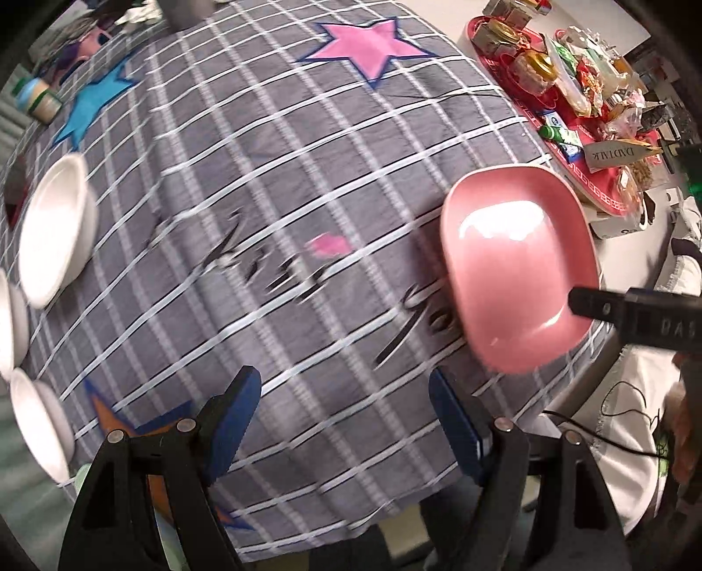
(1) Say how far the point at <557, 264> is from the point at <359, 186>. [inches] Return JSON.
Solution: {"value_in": 9.0}
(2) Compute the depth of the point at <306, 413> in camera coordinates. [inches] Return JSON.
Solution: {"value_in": 8.6}
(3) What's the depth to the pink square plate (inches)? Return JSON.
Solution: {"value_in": 9.0}
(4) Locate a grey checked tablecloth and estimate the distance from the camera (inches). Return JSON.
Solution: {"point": [281, 185], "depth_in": 8.8}
